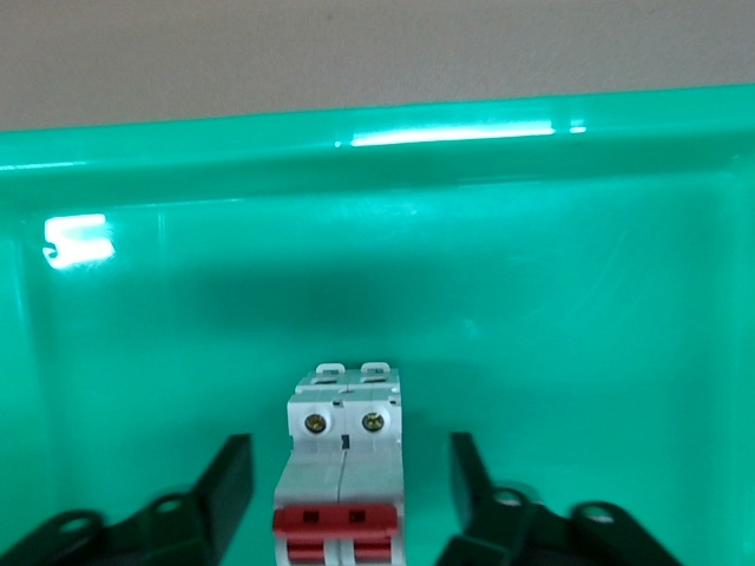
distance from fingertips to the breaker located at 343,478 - 0.035 m.
